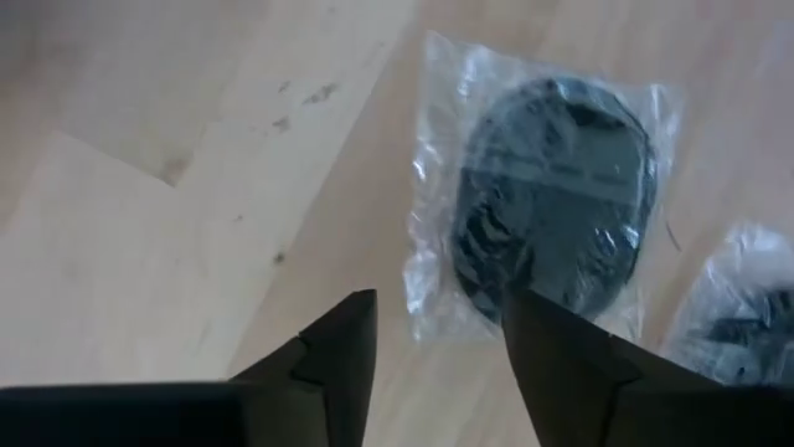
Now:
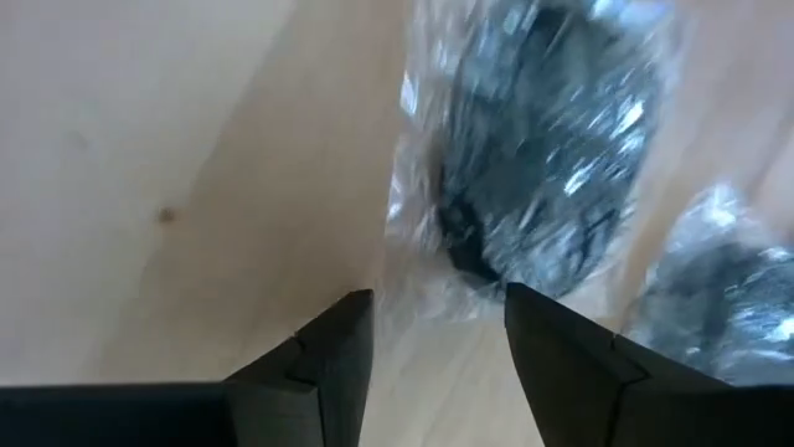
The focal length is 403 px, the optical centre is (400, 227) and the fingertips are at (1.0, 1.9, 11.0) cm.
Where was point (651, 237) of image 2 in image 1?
[679, 278]
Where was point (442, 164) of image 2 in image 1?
[454, 221]
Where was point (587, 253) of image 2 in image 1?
[607, 286]
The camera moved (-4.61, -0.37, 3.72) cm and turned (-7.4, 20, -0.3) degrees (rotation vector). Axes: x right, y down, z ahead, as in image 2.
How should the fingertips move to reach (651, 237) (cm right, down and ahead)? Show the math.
Same point in image 1: (679, 278)
Lens distortion: small
Corrected for the turn = (679, 278) rotated by (7.4, -20, 0.3) degrees = (504, 222)
Disparity in x = 504 − 651 = -147 px
Pixels from centre = 504 − 400 = 104 px
Depth = (focal length × move right − pixels from centre × move ahead) ÷ disparity = (403 × (-4.61) − 104 × 3.72) ÷ (-147) = (-1857.83 − 386.88) ÷ (-147) = -2244.71 ÷ (-147) = 15.3 cm
Right of the camera ≈ 9.7 cm
Down from the camera ≈ 0.4 cm
From the fingertips = (right, down, depth) − fingertips = (9.7, 0.4, 15.3) − (1.0, 1.9, 11.0) = (8.7, -1.5, 4.3) cm
If I closed now, would that point be between the fingertips? no
